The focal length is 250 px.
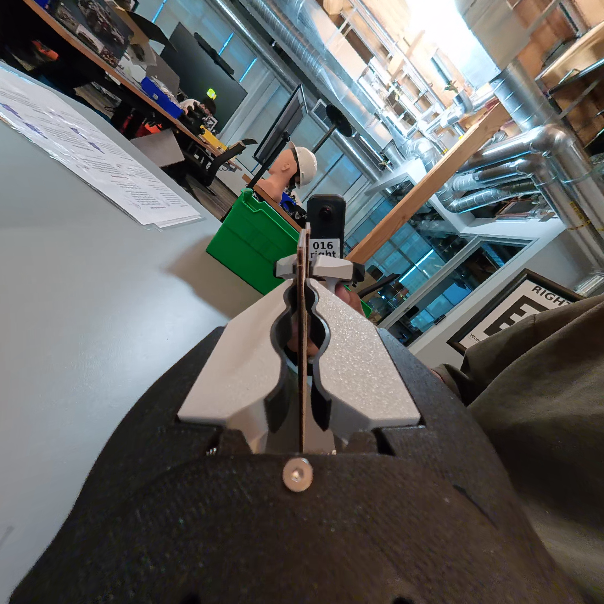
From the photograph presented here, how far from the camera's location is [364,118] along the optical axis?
4451 millimetres

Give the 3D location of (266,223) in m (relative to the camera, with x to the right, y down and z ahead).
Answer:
(-0.050, -0.112, 0.360)

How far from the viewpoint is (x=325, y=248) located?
308 mm

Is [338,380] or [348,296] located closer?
[338,380]

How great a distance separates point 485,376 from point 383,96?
487.1cm

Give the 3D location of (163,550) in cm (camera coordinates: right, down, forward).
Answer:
(-2.2, 4.0, 4.1)

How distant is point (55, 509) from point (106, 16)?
253.6cm

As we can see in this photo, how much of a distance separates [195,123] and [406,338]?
438.0cm

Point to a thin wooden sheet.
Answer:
[303, 343]

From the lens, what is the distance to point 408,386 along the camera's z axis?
0.072m

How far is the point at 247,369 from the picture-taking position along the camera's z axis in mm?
78

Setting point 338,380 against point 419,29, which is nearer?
point 338,380

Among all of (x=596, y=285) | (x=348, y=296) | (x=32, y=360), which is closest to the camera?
(x=32, y=360)

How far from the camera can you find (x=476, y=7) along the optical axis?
1783mm

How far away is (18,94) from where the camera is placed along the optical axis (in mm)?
316

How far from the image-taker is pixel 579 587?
0.156 metres

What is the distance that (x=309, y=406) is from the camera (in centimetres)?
26.1

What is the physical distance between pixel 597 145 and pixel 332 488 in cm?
363.6
